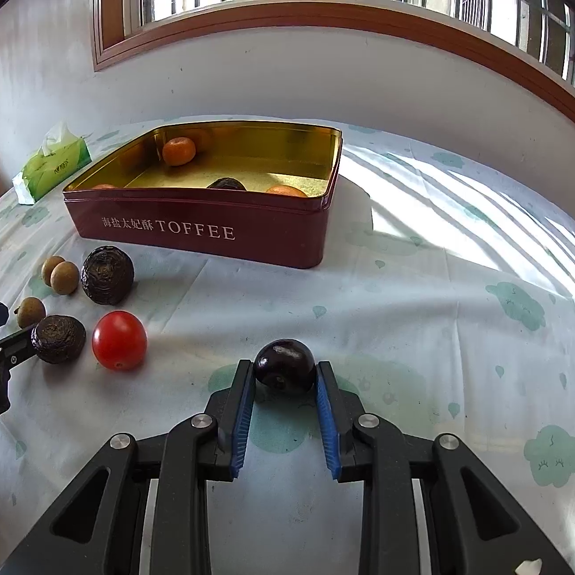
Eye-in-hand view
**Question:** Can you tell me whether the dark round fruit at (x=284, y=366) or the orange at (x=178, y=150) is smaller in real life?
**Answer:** The dark round fruit

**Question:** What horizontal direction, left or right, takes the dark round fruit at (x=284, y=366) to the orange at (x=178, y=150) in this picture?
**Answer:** Left

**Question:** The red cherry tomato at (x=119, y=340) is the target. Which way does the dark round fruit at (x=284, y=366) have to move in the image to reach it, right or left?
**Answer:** Left

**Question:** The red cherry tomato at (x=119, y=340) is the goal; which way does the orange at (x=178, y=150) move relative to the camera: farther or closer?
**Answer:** Closer

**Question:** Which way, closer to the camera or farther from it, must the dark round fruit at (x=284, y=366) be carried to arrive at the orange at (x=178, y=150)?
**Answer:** Farther

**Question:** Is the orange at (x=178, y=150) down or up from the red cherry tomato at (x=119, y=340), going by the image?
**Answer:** Up

